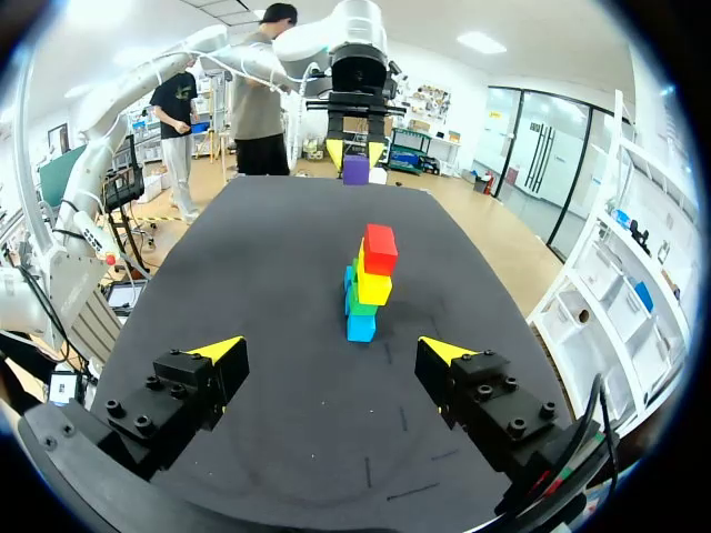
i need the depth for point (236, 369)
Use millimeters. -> About 88 mm
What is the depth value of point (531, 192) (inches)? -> About 117.2 in
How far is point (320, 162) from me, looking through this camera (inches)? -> About 143.8 in
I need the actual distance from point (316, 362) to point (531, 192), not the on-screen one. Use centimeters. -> About 452.1 cm
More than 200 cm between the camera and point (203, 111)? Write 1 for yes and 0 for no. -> 1
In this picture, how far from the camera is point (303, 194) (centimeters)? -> About 62.8 cm
